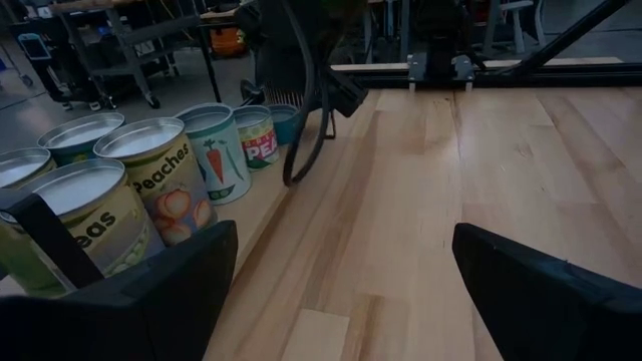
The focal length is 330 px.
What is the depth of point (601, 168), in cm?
38.9
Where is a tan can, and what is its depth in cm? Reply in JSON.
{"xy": [87, 194], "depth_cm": 19.2}
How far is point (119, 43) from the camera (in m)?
3.308
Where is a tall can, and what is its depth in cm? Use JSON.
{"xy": [253, 118], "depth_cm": 38.9}
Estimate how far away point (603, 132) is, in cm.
45.8
